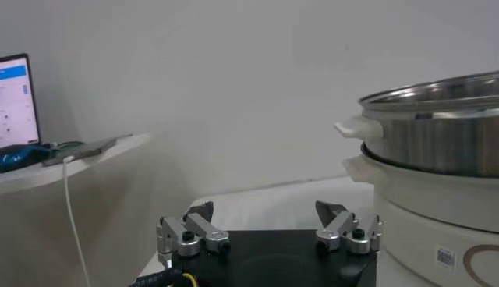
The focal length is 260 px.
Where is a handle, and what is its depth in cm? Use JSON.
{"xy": [361, 128], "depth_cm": 32.0}
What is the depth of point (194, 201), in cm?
72.3
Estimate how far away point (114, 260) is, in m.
0.817
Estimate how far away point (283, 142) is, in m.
0.685
